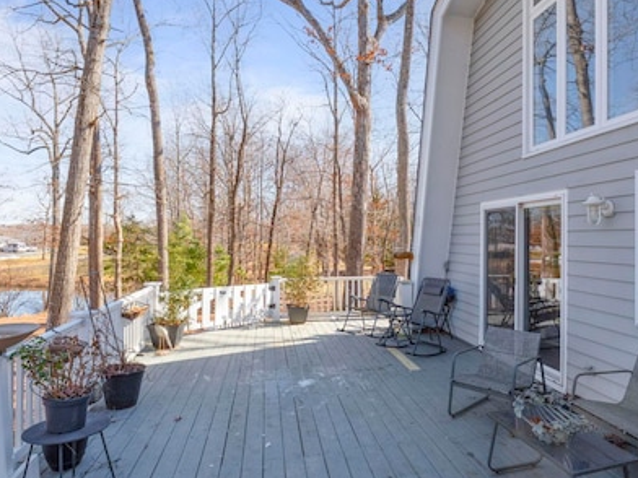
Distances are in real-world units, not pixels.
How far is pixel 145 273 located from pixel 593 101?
17.6m

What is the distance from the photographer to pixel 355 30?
1127 centimetres

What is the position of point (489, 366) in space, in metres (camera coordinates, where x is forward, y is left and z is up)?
(3.73, -1.45, -1.08)

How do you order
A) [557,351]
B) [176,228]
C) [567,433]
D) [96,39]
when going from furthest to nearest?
1. [176,228]
2. [96,39]
3. [557,351]
4. [567,433]

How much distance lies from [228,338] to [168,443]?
3494 mm

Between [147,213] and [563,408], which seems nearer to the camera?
[563,408]

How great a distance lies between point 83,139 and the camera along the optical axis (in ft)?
19.5

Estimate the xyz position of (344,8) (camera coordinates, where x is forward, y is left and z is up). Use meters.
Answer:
(11.32, -0.68, 5.68)

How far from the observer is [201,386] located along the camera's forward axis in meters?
4.99

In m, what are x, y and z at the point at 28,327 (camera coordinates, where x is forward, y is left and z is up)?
(3.01, 1.69, -0.52)

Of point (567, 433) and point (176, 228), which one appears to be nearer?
point (567, 433)

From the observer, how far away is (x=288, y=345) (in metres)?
6.58

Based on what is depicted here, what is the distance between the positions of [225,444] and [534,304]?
3.33 meters

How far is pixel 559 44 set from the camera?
14.1 feet

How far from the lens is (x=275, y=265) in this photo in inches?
608

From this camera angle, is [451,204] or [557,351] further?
[451,204]

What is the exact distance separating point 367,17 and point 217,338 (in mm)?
7253

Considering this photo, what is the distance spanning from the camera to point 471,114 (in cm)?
612

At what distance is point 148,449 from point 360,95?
8.07 m

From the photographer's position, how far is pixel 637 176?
3.20m

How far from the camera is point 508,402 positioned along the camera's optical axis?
3270 millimetres

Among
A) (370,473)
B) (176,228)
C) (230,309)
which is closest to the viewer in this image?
(370,473)

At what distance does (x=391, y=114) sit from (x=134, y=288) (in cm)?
1211
